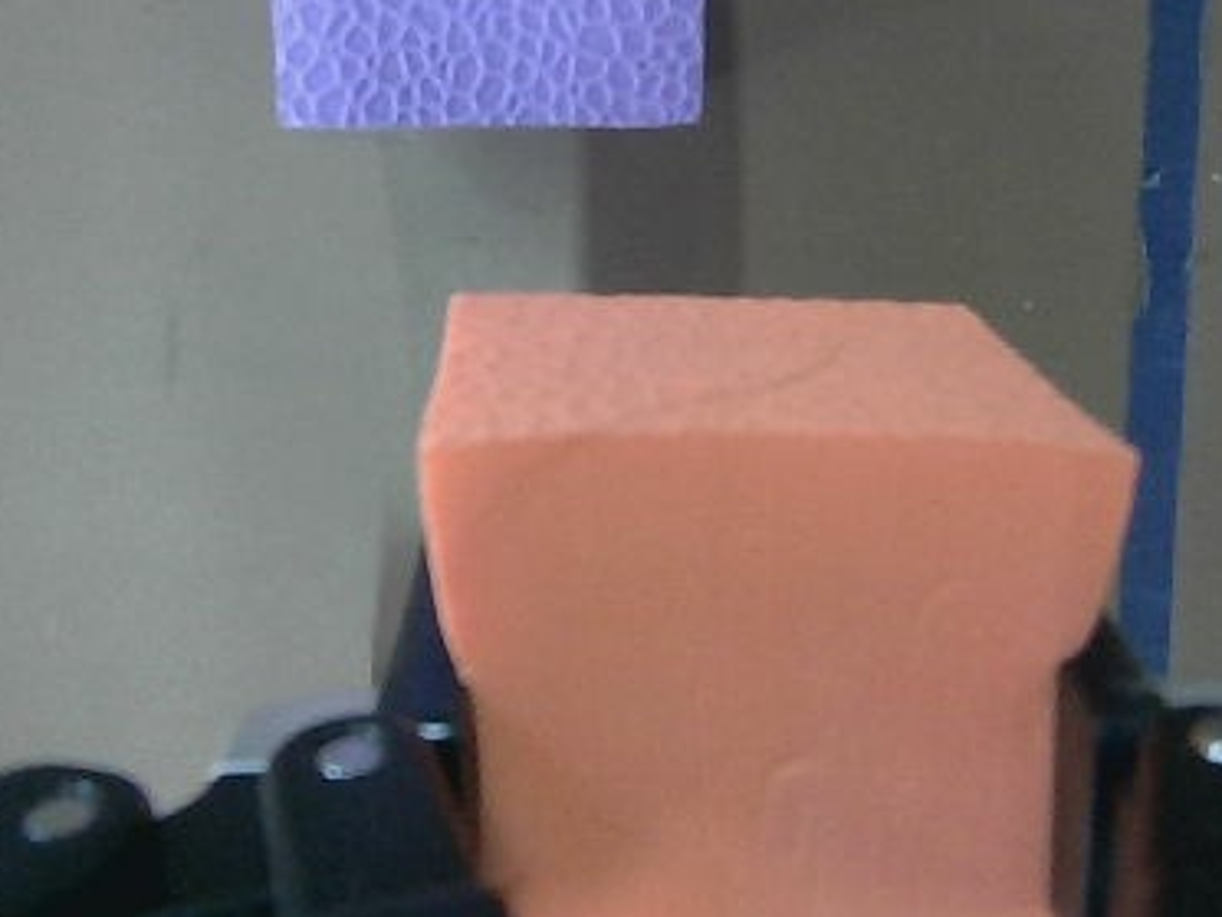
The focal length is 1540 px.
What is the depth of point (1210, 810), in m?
0.10
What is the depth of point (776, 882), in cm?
12.8
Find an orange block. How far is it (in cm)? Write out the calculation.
Pixel: (773, 557)
Edge pixels: (458, 660), (1062, 660)
Span in the image = 1062 − 458 = 604 px
True span ≈ 5.0 cm
Depth = focal length × true span / span in the image = 1540 × 5.0 / 604 = 12.7 cm
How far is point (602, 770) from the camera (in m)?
0.12
